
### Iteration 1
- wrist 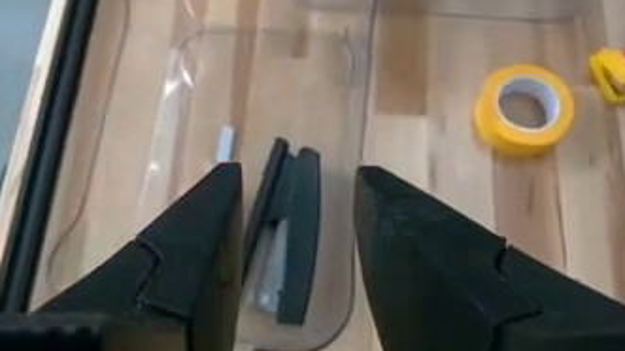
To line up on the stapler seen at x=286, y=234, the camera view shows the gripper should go down.

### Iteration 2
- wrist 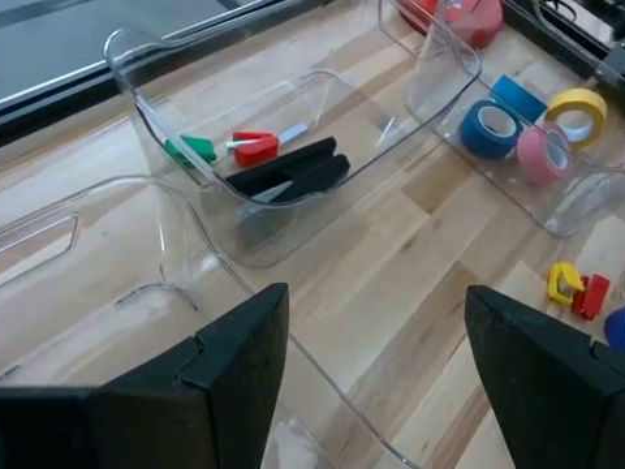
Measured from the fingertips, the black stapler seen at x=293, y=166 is 258 millimeters away.

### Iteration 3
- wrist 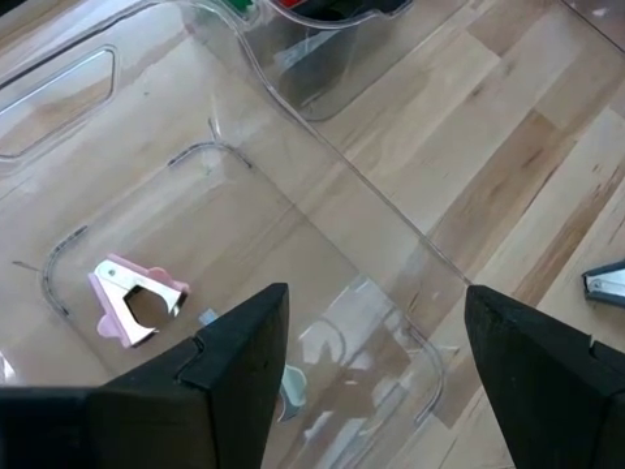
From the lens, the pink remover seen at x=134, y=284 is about 243 millimeters away.
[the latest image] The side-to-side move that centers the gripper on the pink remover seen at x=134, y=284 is 130 millimeters left.
